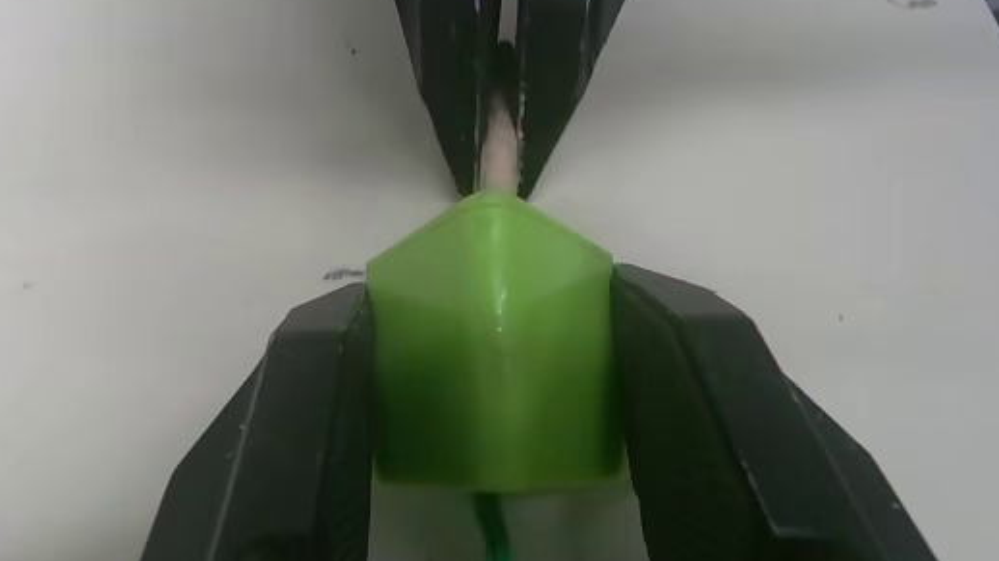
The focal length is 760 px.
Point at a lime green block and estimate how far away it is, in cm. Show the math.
Position in the image: (490, 299)
Edges: (486, 193), (500, 489)
Span in pixels = √((500 - 486)² + (489 - 193)²) = 296 px
True span ≈ 3.3 cm
Depth = focal length × true span / span in pixels = 760 × 3.3 / 296 = 8.5 cm
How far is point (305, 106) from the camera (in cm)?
11.5
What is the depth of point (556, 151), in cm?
10.8
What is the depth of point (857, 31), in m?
0.115
